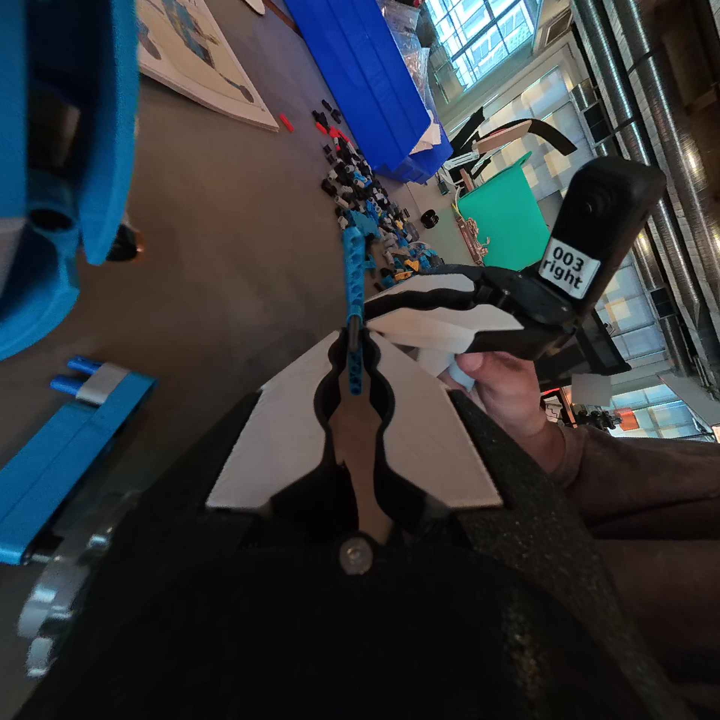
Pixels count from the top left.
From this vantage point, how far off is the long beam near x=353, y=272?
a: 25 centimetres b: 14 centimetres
b: 14 centimetres
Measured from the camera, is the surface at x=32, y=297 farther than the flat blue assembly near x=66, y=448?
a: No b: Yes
a: No
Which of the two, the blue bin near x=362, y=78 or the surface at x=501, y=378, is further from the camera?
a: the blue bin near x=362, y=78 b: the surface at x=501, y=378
a: the blue bin near x=362, y=78
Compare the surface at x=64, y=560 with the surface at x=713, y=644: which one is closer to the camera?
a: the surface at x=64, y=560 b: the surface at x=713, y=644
a: the surface at x=64, y=560
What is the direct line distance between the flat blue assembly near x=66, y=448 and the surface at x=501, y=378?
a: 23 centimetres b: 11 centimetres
a: 23 centimetres
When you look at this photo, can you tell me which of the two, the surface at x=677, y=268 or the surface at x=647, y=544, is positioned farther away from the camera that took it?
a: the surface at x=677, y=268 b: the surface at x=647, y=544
a: the surface at x=677, y=268
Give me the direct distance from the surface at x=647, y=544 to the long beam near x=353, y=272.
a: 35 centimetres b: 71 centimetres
a: 35 centimetres
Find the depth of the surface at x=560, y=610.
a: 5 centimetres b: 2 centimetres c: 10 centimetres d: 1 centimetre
a: 5 centimetres
